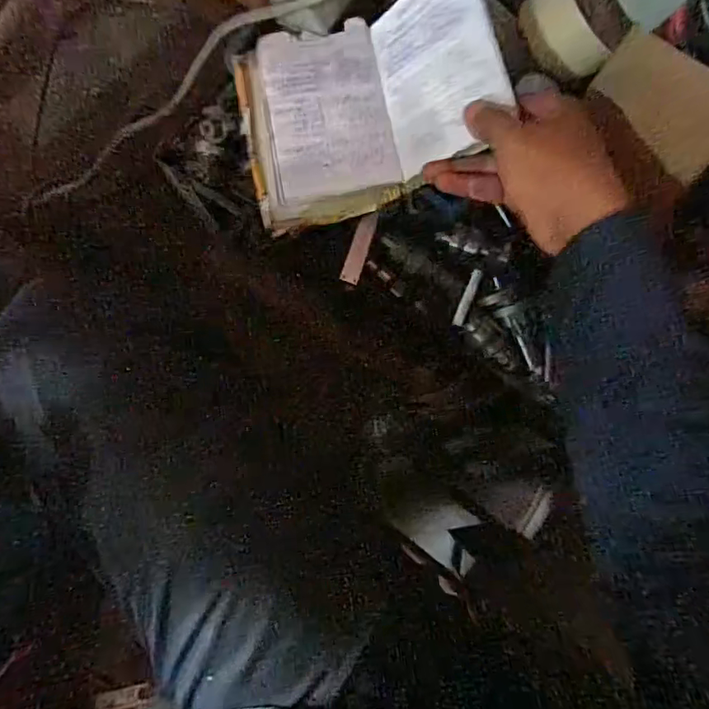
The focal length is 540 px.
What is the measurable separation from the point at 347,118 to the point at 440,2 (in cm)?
11.4

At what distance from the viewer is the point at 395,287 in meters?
0.513

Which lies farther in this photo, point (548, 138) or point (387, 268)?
point (387, 268)

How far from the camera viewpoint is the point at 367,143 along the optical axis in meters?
0.448

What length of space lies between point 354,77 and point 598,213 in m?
0.248

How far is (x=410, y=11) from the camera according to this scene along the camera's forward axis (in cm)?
44.8

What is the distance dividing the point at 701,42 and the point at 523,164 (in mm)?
189

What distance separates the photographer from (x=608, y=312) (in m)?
0.469

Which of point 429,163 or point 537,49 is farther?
point 537,49

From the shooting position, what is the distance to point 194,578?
462 millimetres

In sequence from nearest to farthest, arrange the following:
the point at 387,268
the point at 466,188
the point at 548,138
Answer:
the point at 548,138 < the point at 466,188 < the point at 387,268

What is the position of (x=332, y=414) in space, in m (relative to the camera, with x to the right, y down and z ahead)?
(-0.021, 0.057, 0.519)

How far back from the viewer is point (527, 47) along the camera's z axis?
489 millimetres

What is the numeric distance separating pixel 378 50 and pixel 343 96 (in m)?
0.052

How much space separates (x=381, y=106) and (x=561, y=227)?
0.649 ft

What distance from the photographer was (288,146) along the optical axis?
1.459ft

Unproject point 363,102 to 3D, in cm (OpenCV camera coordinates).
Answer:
(0.7, -21.3, 45.5)

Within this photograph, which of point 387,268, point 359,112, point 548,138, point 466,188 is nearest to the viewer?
point 548,138

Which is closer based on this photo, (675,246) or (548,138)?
(548,138)

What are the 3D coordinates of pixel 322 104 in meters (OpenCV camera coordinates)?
(-0.027, -0.212, 0.455)

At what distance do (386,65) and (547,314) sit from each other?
0.260m

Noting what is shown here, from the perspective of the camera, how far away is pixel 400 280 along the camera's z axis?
0.512m

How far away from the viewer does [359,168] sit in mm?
443
